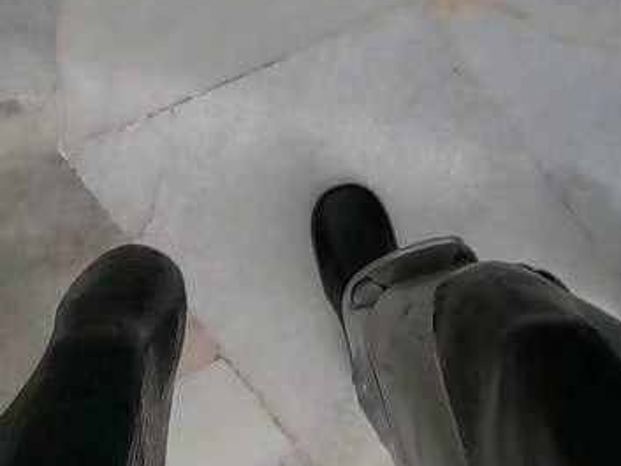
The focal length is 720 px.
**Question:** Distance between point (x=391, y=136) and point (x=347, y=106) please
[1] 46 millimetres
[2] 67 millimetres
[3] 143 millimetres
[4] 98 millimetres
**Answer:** 1

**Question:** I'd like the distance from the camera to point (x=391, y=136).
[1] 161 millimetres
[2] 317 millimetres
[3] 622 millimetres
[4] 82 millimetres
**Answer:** 3

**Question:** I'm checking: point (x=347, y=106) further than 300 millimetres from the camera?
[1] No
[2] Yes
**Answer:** 2

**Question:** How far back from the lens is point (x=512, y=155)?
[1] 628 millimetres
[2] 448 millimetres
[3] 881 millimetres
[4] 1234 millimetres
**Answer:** 1

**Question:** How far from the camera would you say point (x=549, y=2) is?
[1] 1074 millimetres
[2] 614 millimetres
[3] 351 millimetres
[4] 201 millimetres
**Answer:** 2

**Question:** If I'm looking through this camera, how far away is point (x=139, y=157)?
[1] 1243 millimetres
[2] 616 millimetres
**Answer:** 2

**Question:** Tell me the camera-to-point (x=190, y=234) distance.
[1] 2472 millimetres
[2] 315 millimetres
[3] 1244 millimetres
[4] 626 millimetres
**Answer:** 4

